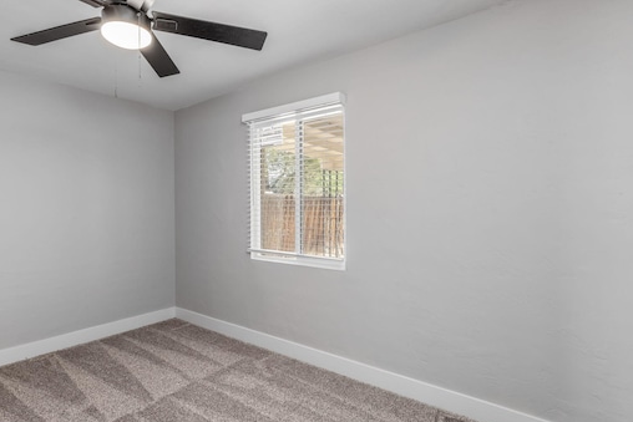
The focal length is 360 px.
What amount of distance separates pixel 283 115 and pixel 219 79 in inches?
25.8

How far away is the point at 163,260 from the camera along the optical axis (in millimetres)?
3942

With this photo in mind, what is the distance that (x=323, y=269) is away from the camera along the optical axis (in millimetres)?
2859

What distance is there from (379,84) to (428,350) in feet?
6.01

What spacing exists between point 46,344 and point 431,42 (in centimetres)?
389

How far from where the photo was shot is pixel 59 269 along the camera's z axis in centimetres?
308

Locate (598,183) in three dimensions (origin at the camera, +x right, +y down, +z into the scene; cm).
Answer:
(139, -14, 191)

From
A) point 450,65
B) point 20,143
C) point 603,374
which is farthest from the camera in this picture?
point 20,143

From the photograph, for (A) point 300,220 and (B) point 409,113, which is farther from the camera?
(A) point 300,220

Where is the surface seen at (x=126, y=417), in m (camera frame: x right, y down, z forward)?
(-1.17, 1.26, 2.08)

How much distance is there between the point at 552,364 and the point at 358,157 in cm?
167

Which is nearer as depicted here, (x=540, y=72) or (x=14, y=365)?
(x=540, y=72)

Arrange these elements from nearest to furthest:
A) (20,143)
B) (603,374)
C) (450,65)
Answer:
1. (603,374)
2. (450,65)
3. (20,143)

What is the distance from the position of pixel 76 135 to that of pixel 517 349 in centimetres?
385

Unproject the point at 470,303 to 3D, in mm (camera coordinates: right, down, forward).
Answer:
(922, 560, 2249)

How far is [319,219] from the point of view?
2.93 meters

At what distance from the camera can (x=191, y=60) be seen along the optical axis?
2.66 meters

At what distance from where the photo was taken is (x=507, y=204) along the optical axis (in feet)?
6.99

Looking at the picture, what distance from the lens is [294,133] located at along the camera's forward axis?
3033 millimetres

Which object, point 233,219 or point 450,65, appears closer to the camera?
point 450,65

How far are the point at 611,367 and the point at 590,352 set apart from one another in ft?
0.32

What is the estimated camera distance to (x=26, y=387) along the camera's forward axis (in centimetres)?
238

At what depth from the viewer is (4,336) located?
2.73m
